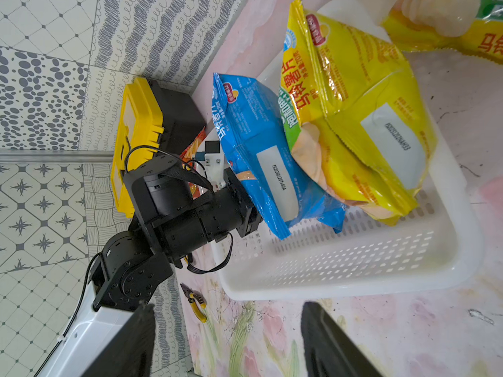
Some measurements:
Is the yellow glossy chip bag near [356, 120] narrow enough for fingers limited to a 50 mm opening?
(a) No
(b) Yes
a
In the photo, compared with the white perforated plastic basket near [424, 254], is the yellow glossy chip bag near [356, 120] down or up?
(a) down
(b) up
b
With the wrist camera held in place, toward which side should the yellow glossy chip bag near [356, 120] be moved to centre it horizontally in the image?
(a) right
(b) left
b
